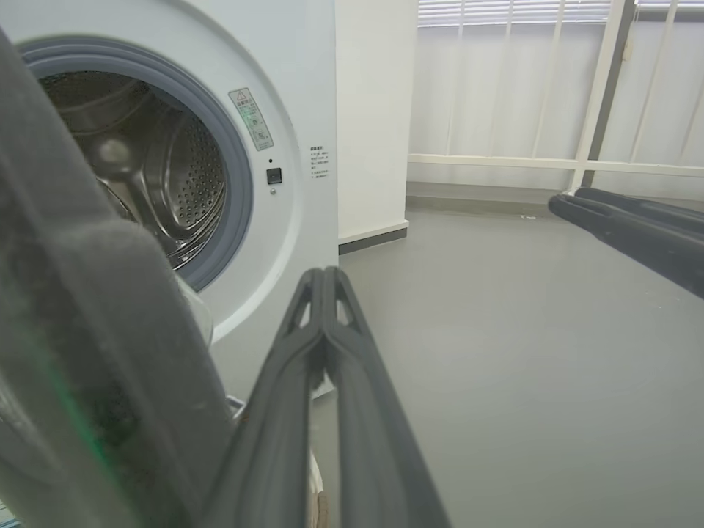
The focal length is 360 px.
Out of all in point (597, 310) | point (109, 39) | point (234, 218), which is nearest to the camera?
point (109, 39)

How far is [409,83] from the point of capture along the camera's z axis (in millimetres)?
1230

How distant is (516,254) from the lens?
137.4 cm

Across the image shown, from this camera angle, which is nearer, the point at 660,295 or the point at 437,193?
the point at 660,295

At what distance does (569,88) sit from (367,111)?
105.0 centimetres

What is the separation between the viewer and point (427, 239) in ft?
4.871

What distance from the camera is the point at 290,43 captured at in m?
0.436

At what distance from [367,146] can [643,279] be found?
3.388ft

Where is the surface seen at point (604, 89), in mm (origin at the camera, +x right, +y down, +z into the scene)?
(1103, -765, 1539)

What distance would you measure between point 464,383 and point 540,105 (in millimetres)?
1464

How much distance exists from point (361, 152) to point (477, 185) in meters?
0.950

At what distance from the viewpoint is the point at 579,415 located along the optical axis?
2.395 feet

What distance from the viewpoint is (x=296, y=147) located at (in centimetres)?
49.9

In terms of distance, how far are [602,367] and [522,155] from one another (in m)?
1.255

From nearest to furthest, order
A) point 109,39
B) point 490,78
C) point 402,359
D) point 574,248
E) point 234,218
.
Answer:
point 109,39 → point 234,218 → point 402,359 → point 574,248 → point 490,78

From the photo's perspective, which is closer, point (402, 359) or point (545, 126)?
point (402, 359)

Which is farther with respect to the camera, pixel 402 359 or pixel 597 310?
pixel 597 310

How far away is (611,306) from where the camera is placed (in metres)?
1.076

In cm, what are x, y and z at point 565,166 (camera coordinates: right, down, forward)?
(104.3, -48.0, 175.5)

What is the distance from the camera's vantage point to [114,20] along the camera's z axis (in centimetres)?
35.0

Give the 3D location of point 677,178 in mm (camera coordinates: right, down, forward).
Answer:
(1465, -385, 1594)

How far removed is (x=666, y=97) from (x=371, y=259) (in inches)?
57.58

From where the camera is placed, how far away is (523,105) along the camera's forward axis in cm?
167.8
